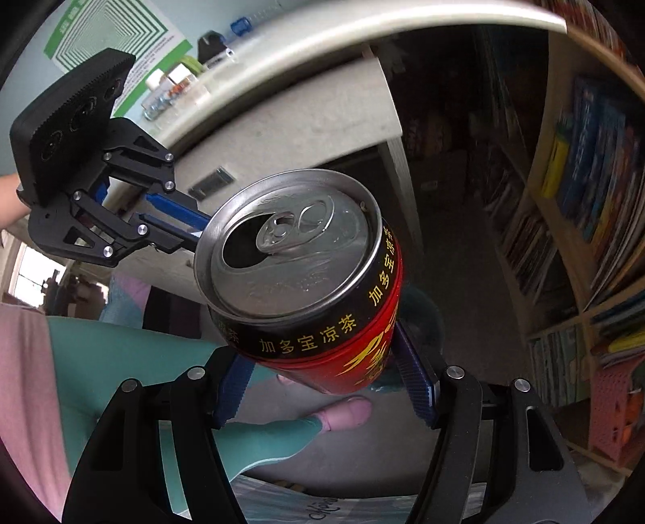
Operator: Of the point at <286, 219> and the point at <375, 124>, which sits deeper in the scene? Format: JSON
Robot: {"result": "point at <375, 124>"}
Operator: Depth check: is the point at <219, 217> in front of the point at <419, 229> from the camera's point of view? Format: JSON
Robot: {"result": true}
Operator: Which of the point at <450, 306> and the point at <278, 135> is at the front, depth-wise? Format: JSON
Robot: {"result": "point at <278, 135>"}
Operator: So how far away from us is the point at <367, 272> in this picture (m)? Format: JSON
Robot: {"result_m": 0.072}
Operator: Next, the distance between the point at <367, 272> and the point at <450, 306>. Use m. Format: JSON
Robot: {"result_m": 0.737}
